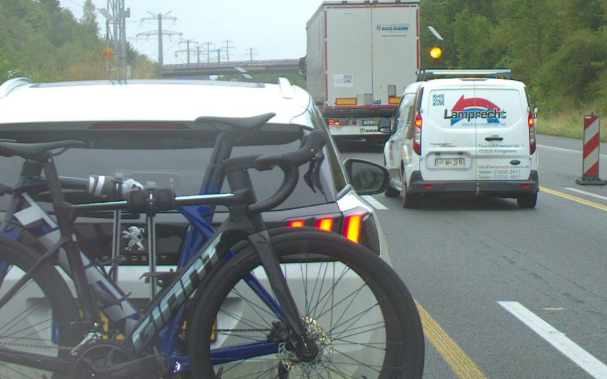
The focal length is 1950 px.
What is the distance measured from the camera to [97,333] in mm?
5910

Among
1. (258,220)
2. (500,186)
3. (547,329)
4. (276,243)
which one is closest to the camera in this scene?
(258,220)

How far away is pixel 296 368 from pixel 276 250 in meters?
0.34

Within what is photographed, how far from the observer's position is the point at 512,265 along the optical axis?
57.9ft

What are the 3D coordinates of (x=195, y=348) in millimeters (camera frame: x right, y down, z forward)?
(-324, 473, 5874)

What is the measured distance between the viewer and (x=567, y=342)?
1219 cm

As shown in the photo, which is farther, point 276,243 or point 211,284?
point 276,243

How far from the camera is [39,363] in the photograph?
5.59 meters

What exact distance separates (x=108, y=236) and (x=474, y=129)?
19.8 m

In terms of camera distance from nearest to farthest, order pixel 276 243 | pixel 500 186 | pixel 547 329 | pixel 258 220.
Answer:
pixel 258 220 → pixel 276 243 → pixel 547 329 → pixel 500 186

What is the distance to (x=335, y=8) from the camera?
170 feet

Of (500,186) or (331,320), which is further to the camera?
(500,186)

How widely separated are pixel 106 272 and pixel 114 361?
0.55 metres

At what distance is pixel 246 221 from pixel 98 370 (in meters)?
0.60

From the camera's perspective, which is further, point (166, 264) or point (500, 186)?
point (500, 186)

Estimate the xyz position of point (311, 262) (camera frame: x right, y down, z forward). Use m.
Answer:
(0.02, 0.21, 5.65)

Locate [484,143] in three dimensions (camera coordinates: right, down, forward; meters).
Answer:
(2.36, -0.60, 25.54)

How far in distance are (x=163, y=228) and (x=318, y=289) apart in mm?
733

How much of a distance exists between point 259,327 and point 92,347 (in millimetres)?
725

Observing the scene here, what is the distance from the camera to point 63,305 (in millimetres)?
6184

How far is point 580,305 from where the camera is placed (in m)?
14.4

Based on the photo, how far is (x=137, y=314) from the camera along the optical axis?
5913mm

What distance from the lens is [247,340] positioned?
621 centimetres
